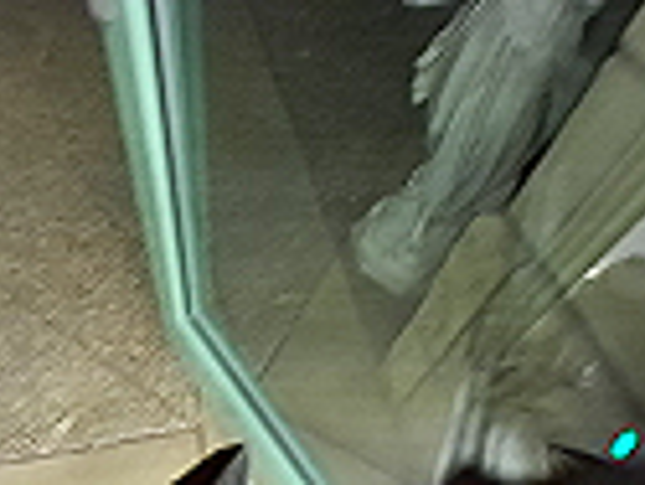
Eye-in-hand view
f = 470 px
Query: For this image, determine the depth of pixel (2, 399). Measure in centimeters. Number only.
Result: 107.9
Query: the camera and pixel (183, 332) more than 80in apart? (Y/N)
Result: N
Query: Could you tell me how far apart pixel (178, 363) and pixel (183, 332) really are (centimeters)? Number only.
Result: 19.8
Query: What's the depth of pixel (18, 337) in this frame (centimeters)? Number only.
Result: 113.6
